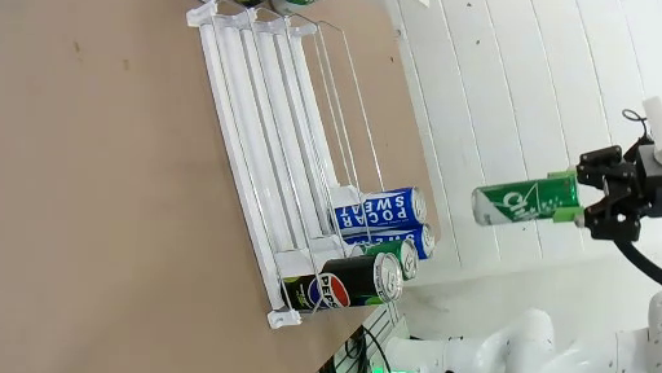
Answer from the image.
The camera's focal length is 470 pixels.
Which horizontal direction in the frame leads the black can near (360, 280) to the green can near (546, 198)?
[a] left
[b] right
b
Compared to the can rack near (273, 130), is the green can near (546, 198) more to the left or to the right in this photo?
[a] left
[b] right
b
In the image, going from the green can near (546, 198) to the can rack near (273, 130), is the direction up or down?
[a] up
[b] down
a
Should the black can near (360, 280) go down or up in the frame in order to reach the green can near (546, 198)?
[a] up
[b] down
a
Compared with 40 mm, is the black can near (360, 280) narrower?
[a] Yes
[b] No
b
